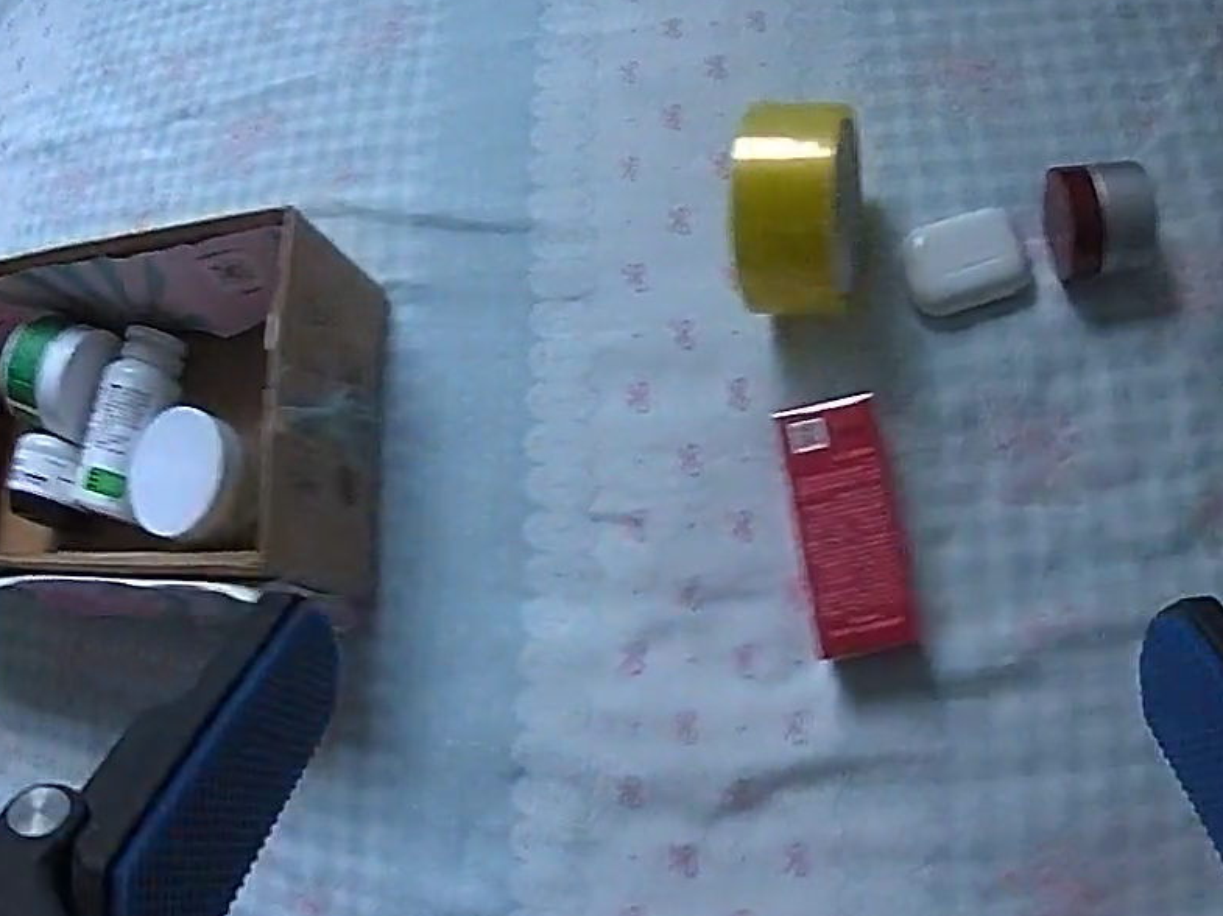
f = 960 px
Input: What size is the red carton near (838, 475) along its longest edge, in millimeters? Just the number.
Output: 102
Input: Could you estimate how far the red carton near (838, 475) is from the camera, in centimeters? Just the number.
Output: 37.7
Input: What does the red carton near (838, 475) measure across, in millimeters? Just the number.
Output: 40
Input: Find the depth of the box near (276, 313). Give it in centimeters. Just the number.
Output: 37.3
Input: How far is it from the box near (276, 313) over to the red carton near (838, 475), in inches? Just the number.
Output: 9.6
